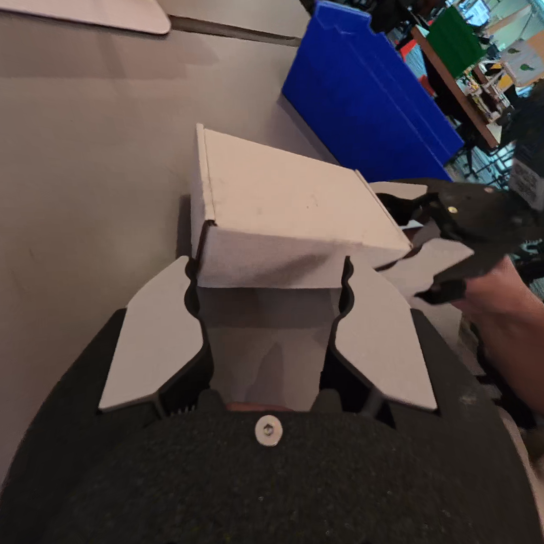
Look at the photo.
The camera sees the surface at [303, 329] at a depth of 0.222 m.
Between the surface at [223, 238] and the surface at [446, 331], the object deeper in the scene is the surface at [446, 331].
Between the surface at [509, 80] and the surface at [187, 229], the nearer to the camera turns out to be the surface at [187, 229].
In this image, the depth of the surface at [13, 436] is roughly 0.113 m.
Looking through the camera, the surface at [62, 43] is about 0.198 m away.
